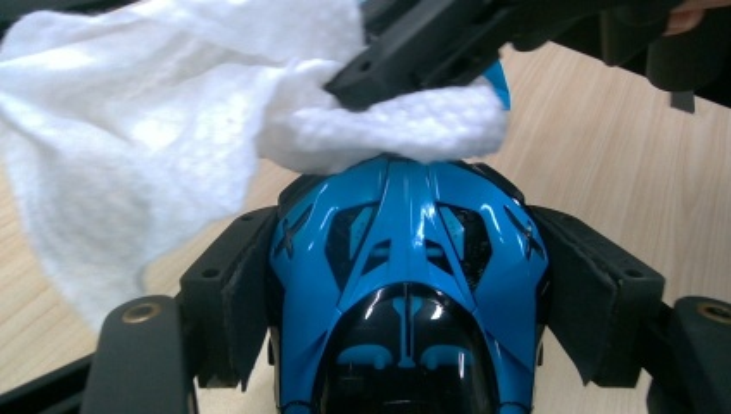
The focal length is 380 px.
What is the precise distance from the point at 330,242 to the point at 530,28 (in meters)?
0.065

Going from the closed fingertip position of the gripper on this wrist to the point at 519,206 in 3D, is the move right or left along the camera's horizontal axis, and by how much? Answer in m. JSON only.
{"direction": "right", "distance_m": 0.025}

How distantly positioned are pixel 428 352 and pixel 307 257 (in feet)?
0.101

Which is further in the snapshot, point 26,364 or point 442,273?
point 26,364

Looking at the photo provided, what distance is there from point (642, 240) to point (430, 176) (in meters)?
0.254

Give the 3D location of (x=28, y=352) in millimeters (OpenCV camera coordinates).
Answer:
(-163, 70, 180)

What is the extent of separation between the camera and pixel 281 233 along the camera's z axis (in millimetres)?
83

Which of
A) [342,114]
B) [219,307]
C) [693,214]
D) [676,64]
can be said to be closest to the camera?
[219,307]

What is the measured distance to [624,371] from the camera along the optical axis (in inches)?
2.68

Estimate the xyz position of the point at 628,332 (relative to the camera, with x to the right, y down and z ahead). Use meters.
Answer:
(0.046, 0.022, 0.065)

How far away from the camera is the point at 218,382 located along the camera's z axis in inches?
2.76

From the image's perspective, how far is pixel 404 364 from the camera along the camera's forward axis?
74 millimetres

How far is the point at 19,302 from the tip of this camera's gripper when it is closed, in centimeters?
21.0

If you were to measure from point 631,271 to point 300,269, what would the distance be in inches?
2.45

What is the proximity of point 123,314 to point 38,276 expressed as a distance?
0.195 metres

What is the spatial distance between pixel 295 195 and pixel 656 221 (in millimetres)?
292

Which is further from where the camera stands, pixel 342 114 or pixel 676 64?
pixel 676 64

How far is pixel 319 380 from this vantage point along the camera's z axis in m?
0.078

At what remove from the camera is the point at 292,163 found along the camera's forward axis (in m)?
0.081

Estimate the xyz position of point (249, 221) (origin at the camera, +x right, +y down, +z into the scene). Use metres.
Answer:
(-0.028, 0.003, 0.089)

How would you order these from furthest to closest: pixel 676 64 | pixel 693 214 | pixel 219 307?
pixel 693 214, pixel 676 64, pixel 219 307

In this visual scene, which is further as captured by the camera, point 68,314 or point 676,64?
point 68,314

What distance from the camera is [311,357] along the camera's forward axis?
0.078 m

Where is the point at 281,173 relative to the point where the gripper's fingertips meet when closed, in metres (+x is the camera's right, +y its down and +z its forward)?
(-0.069, -0.031, 0.149)

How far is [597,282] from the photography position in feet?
0.224

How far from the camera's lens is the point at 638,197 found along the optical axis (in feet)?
0.926

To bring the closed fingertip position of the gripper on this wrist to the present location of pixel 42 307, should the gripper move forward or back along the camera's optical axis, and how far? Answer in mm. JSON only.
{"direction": "forward", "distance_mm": 79}
